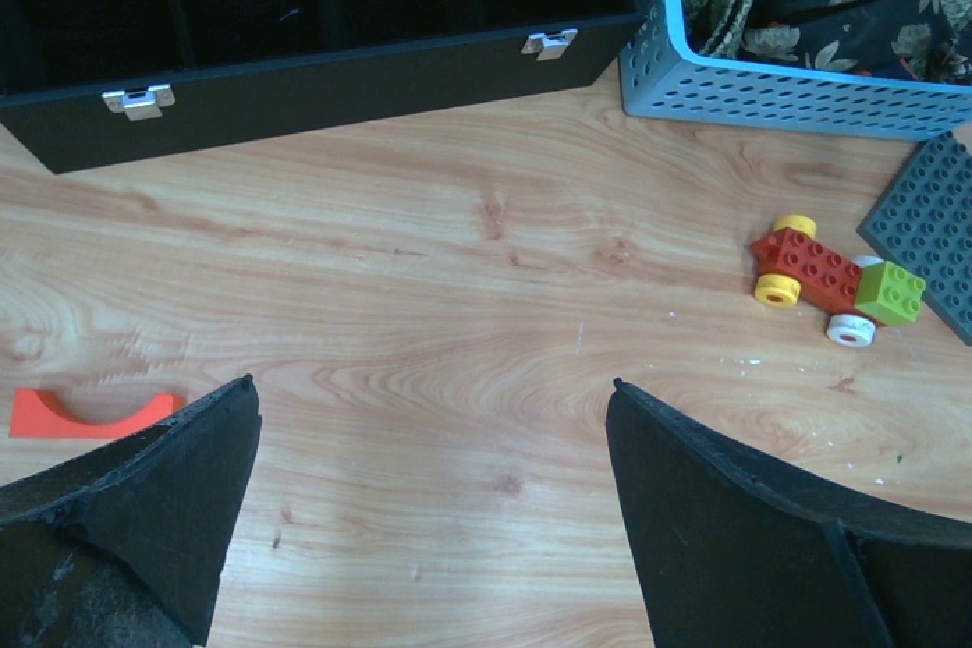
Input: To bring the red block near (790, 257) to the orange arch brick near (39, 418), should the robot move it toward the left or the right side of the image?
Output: left
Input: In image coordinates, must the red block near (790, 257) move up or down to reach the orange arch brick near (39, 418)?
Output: down
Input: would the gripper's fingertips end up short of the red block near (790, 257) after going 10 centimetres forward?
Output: yes
